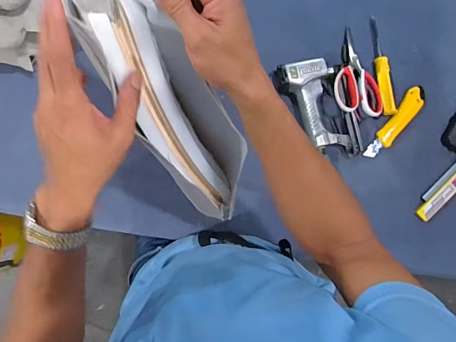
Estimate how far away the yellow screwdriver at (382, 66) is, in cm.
70.3
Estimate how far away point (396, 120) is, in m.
0.679
